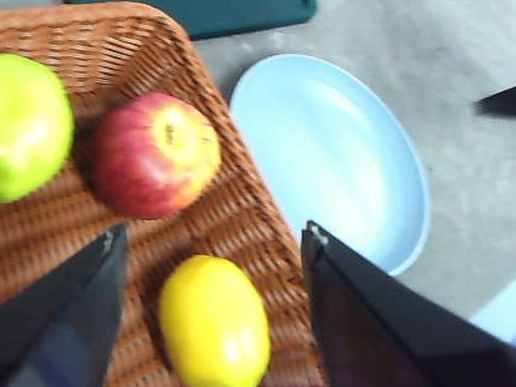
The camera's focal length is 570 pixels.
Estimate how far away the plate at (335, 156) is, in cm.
46.8
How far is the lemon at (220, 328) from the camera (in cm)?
30.9
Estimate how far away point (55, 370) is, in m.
0.088
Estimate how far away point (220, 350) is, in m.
0.292
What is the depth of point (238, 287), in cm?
31.4
